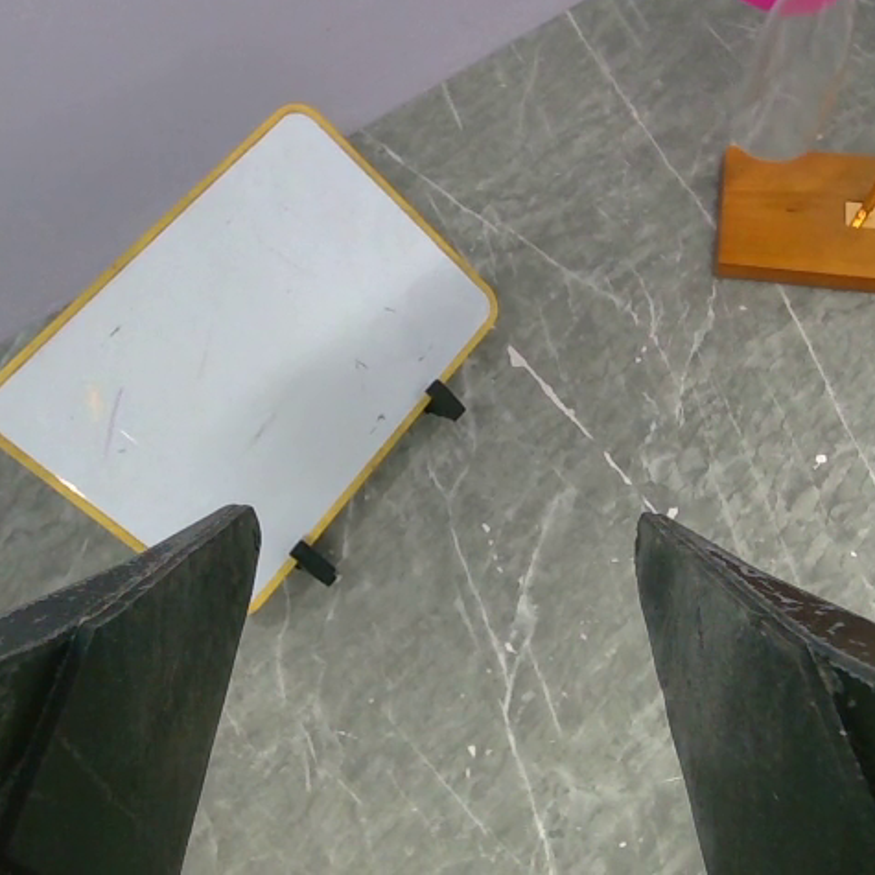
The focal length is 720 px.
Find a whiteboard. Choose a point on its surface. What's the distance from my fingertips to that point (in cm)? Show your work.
Where the fingertips would meet: at (457, 528), depth ≈ 14.9 cm
Whiteboard: at (245, 363), depth ≈ 47.5 cm
Ahead = object depth − fingertip depth = 47.5 − 14.9 = 32.6 cm
Right of the fingertips ≈ -13.6 cm
Down from the fingertips ≈ -6.7 cm
Total distance = √(ahead² + right² + down²) = √(32.6² + (-13.6)² + (-6.7)²) = 36.0 cm
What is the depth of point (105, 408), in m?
0.443
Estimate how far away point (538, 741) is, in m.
0.447
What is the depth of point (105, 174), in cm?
55.9
